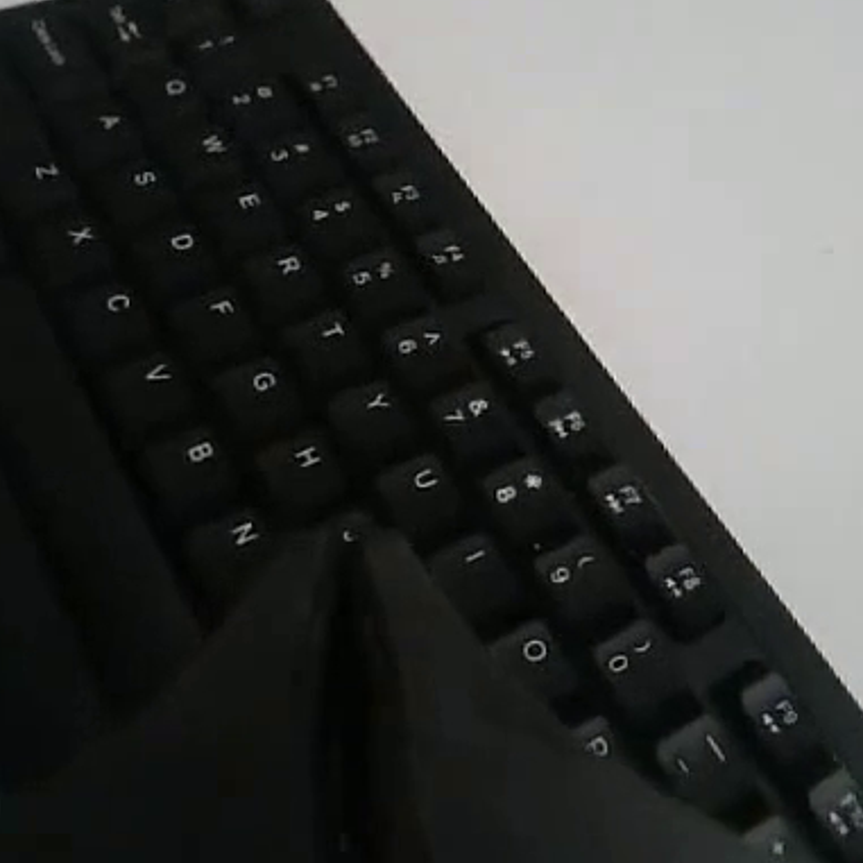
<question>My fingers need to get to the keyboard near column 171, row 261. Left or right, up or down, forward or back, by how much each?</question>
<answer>Left 33 millimeters, up 8 millimeters and forward 131 millimeters</answer>
